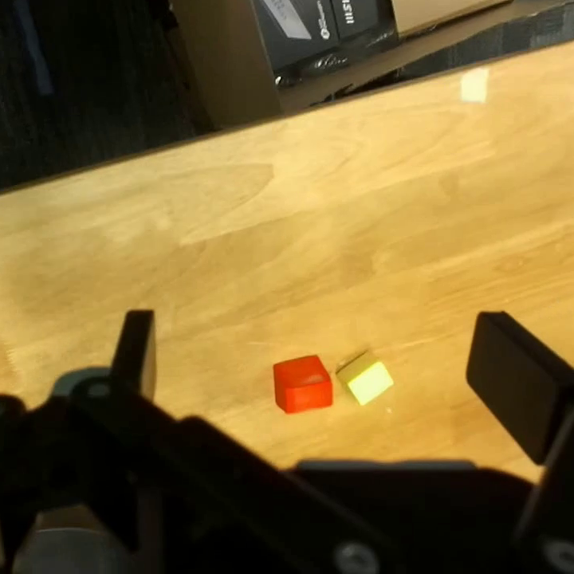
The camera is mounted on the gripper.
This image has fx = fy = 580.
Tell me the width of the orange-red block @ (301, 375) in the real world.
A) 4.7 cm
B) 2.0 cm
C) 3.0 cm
A
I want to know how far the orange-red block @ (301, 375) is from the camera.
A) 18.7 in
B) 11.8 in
A
